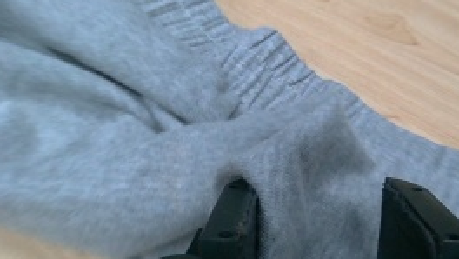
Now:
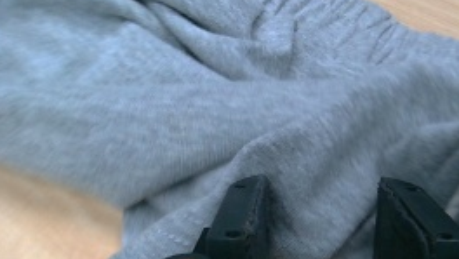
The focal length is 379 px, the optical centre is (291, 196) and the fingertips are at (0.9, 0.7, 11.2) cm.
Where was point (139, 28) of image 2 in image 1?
[133, 119]
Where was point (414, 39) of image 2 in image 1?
[373, 128]
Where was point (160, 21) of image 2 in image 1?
[150, 114]
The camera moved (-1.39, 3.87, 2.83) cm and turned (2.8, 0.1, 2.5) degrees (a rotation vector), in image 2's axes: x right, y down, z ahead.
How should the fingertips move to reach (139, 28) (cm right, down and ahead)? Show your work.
Match in image 1: (133, 119)
Lens distortion: small
Without the rotation = (133, 119) rotated by (-2.8, -0.1, -2.5) degrees = (131, 145)
Shift in y = 145 − 28 = 117 px
Pixels from centre = 145 − 196 = -51 px
Depth = (focal length × move down − pixels from centre × move ahead) ÷ shift = (379 × 3.87 − (-51) × 2.83) ÷ 117 = (1466.73 − (-144.33)) ÷ 117 = 1611.06 ÷ 117 = 13.8 cm
Right of the camera = (x − centre x) × depth ÷ focal length = (139 − 291) × 13.8 ÷ 379 = -5.5 cm
Down from the camera = (y − centre y) × depth ÷ focal length = (28 − 196) × 13.8 ÷ 379 = -6.1 cm
Offset = (right, down, depth) − fingertips = (-5.5, -6.1, 13.8) − (0.9, 0.7, 11.2) = (-6.4, -6.8, 2.6) cm
Would the fingertips close on that exact spot? no
